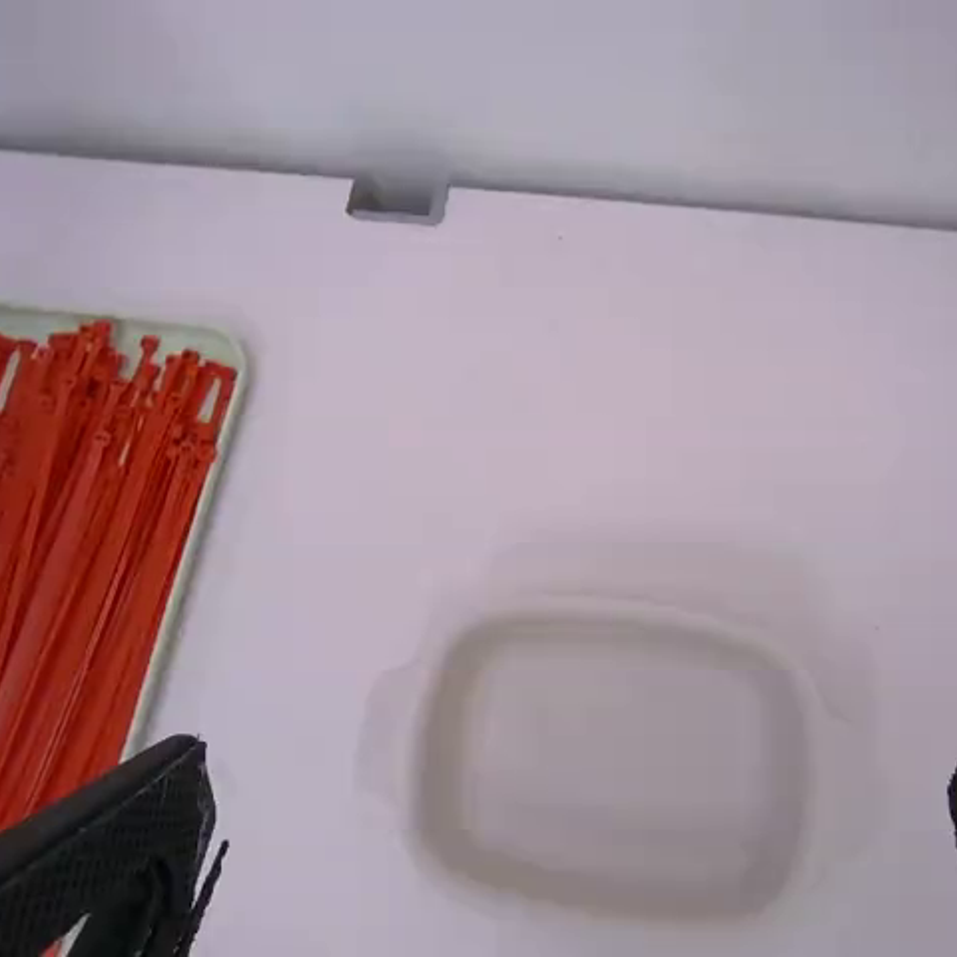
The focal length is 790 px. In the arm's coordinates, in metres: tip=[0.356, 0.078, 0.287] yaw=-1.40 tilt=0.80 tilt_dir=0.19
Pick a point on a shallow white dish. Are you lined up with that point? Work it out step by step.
Shallow white dish: pixel (621, 768)
Going straight down, the gripper lands at: (604, 771)
Error right in the image ≈ 0.009 m
Error up in the image ≈ 0.001 m
Image right, in the arm's axes = (cos(yaw), sin(yaw)) = (cos(-1.40), sin(-1.40)) = (0.170, -0.985)
Image up, in the arm's axes = (-sin(yaw), cos(yaw)) = (0.985, 0.170)
Move = error right · image right + error up · image up = 0.009 · (0.170, -0.985) + 0.001 · (0.985, 0.170) = (0.003, -0.009) m
New position = tip + move = (0.356, 0.078) + (0.003, -0.009) = (0.359, 0.069) m
Distance to move = √(0.003² + (-0.009)²) = 0.009 m
Lined up (within 0.02 m)? 0.009 < 0.02, so yes
